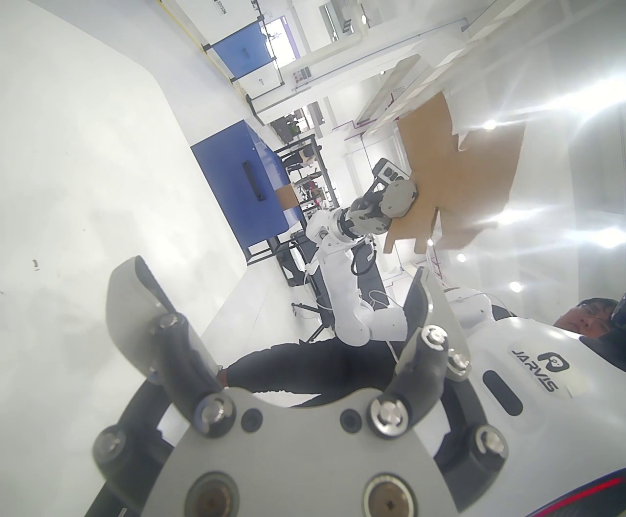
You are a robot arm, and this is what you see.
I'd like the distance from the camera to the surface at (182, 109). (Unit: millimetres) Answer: about 2243 mm
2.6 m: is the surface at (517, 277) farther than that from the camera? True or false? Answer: true
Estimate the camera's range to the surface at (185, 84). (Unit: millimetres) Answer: about 2517 mm
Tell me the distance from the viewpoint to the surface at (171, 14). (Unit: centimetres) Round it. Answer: about 269 cm
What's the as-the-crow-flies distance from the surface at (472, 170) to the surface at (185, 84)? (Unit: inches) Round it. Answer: about 130 in
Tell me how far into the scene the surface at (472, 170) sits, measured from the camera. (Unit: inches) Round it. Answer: about 9 in
